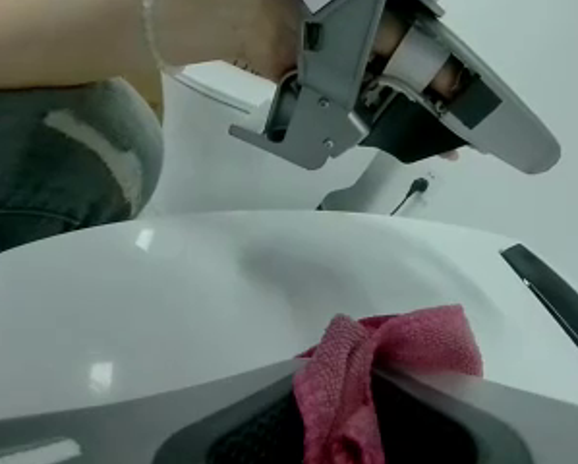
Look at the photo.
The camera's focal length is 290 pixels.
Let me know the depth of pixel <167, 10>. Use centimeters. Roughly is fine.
12 centimeters.
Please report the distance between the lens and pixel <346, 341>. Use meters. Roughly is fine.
0.10 meters.
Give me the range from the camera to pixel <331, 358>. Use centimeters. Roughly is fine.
9 centimeters.
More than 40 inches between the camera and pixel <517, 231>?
No.
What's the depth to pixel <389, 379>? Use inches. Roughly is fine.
3 inches.
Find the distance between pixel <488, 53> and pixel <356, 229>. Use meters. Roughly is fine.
0.71 meters.
